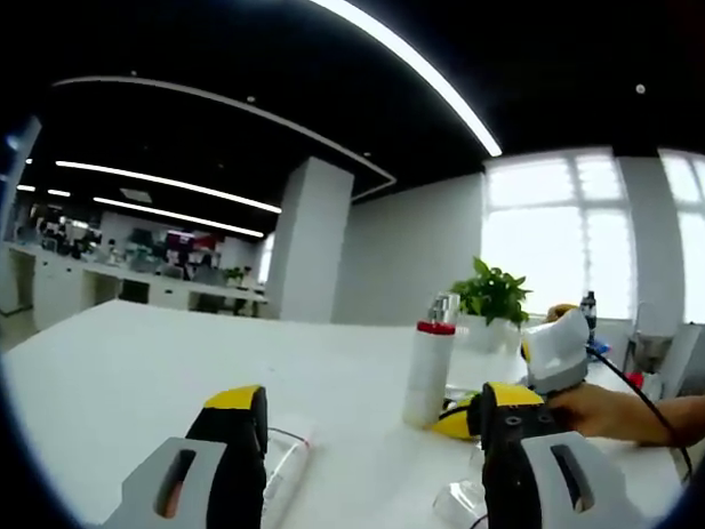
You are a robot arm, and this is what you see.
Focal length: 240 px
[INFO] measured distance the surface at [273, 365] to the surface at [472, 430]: 0.35 m
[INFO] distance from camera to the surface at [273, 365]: 0.40 m
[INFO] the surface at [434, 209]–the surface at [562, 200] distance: 1.62 m
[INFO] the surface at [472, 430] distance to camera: 0.19 m
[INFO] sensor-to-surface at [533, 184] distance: 1.96 m
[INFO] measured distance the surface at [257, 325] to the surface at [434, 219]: 2.62 m
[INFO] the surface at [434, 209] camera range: 2.92 m
